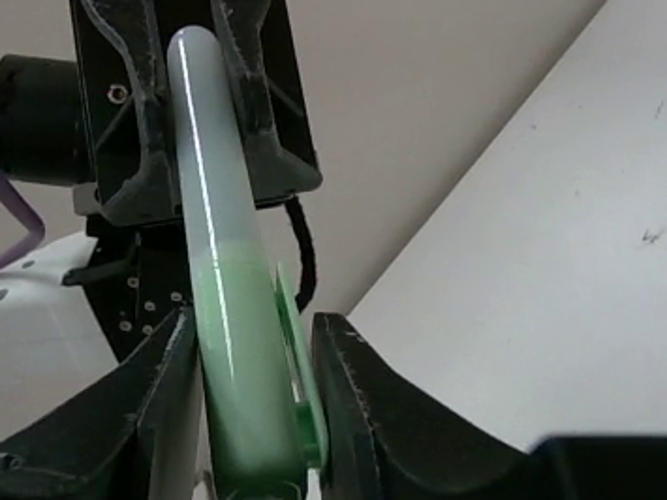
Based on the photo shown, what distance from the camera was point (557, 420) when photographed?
0.507 m

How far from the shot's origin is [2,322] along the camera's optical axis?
1.113ft

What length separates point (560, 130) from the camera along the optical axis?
71.1cm

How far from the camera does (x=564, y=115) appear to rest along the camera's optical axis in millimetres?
721

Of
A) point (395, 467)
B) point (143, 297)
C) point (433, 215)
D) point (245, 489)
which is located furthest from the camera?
point (433, 215)

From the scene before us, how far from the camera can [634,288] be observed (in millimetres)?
524

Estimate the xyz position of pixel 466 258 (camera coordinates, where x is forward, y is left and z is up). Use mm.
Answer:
(708, -122, -7)

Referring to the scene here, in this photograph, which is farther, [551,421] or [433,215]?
[433,215]

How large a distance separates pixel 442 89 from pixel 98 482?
0.763 meters

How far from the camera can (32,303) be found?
33.4 centimetres

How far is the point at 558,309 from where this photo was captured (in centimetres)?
56.9

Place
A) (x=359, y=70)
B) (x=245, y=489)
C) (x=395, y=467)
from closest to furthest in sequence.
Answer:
(x=395, y=467) → (x=245, y=489) → (x=359, y=70)

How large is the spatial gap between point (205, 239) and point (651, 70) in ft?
2.014

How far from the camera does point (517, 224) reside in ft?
2.215

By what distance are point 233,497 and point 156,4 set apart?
16.8 cm

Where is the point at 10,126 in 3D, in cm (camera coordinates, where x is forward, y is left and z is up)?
(28.9, 13.2, 5.0)

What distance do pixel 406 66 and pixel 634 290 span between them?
0.354m

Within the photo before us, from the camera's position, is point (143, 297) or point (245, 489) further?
point (143, 297)

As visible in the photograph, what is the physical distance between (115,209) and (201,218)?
8.5 centimetres

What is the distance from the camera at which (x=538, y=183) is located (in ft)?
2.257

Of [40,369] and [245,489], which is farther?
[40,369]

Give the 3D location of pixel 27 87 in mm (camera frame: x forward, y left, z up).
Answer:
(292, 126, 67)

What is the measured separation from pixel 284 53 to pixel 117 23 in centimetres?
5.0
